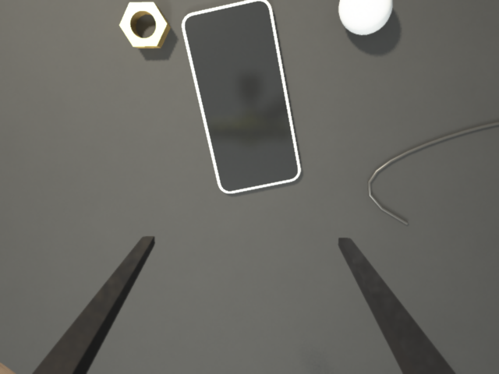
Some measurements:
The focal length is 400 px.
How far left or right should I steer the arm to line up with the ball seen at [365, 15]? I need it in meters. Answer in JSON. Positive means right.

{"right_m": 0.086}

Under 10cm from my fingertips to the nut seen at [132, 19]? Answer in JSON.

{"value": false}

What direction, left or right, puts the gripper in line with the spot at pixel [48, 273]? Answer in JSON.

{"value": "left"}

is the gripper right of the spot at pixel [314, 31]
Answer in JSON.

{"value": false}

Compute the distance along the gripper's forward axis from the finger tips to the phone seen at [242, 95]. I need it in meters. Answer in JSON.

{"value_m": 0.185}

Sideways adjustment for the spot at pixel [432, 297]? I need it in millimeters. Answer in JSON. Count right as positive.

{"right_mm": 178}

